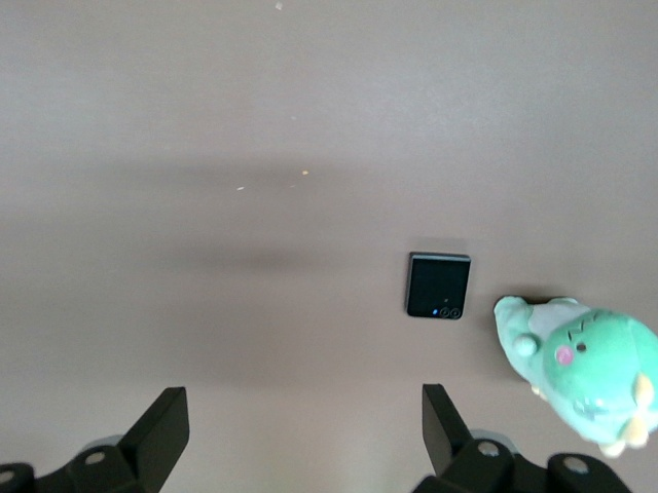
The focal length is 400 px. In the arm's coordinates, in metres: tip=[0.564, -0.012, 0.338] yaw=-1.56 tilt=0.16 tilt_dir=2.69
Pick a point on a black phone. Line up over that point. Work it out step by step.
Black phone: at (437, 281)
Going straight down, the gripper lands at: (339, 227)
Gap right in the image: about 0.122 m
Gap up in the image: about -0.067 m
Image right, in the arm's axes = (cos(yaw), sin(yaw)) = (cos(-1.56), sin(-1.56)) = (0.011, -1.000)
Image up, in the arm's axes = (-sin(yaw), cos(yaw)) = (1.000, 0.011)
Move = gap right * image right + gap up * image up = 0.122 * (0.011, -1.000) + (-0.067) * (1.000, 0.011) = (-0.066, -0.123) m
Target = tip + move = (0.564, -0.012) + (-0.066, -0.123) = (0.498, -0.135) m
Length of the move = sqrt((-0.066)^2 + (-0.123)^2) = 0.140 m
Lined up to begin with (within 0.02 m)? 0.140 >= 0.02, so no
